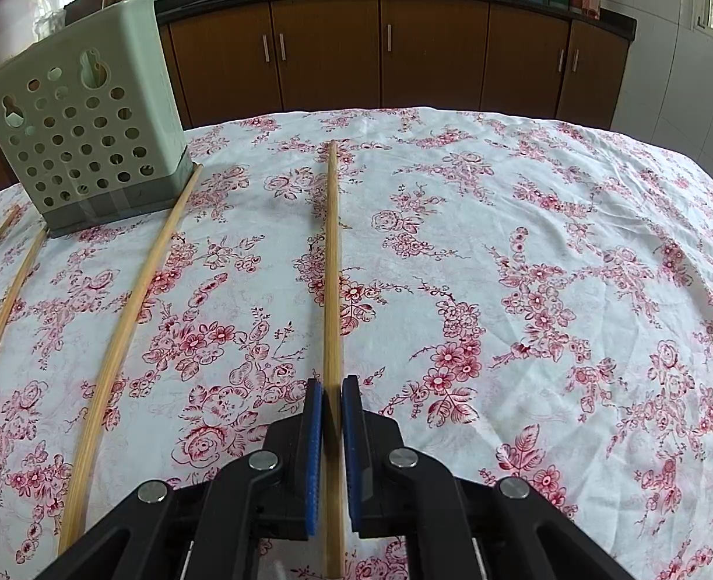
From the viewpoint of this photo, the grey-green perforated utensil holder at 81,131 is 16 centimetres away.
From the viewpoint of this photo, point 466,46 is 109 centimetres away.
From the viewpoint of this photo, point 186,83 is 109 centimetres away.
